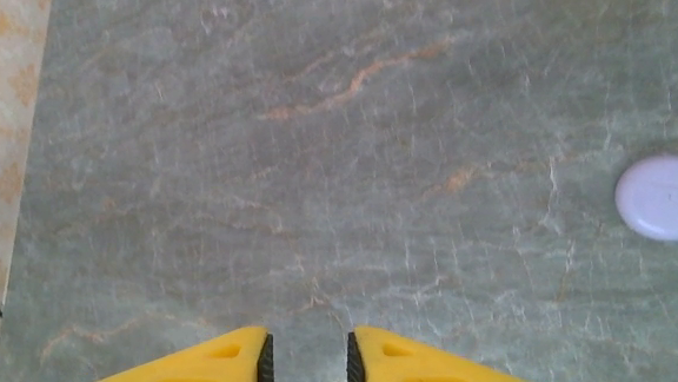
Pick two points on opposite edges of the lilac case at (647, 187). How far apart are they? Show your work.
Actual span ≈ 4.5 cm
Opposite edges: (647, 158), (647, 236)
Span in pixels = 236 - 158 = 78 px
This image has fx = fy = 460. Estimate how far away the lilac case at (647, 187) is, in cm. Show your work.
Distance from the camera = focal length · actual span / span in pixels = 460 · 4.5 / 78 = 26.5 cm
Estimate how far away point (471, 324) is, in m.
0.321
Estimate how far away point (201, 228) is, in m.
0.445
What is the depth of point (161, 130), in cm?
47.9
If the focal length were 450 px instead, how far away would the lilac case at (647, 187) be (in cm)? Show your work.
Distance from the camera = focal length · actual span / span in pixels = 450 · 4.5 / 78 = 26.0 cm
